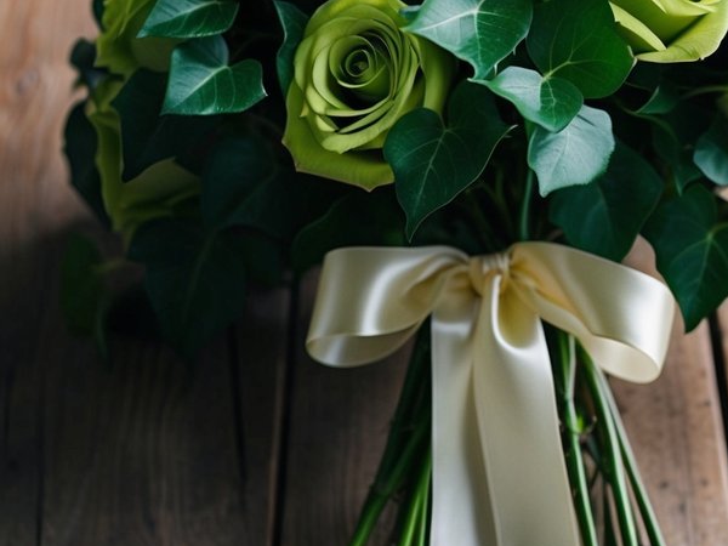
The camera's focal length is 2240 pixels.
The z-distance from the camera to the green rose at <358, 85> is 76.0 cm.
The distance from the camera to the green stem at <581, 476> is 81.2 cm.
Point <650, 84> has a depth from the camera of 79.1 cm.
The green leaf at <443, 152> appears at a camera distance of 75.5 cm.
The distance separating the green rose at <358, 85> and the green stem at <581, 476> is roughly 17.1 cm.
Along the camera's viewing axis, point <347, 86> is 76.0 cm out.
